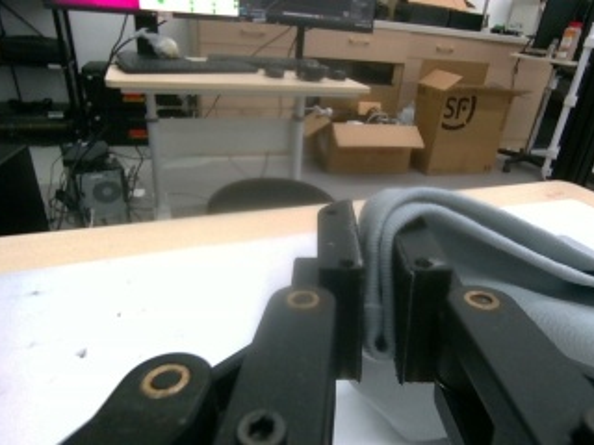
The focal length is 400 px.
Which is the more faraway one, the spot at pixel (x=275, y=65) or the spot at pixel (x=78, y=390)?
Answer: spot at pixel (x=275, y=65)
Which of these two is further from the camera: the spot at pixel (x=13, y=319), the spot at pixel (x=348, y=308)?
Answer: spot at pixel (x=13, y=319)
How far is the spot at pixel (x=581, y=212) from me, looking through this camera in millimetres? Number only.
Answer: 430
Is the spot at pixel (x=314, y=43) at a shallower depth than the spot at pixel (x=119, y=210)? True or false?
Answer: False.
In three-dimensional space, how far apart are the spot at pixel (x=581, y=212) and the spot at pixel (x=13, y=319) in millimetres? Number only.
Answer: 522
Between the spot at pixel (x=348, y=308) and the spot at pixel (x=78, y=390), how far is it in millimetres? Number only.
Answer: 175
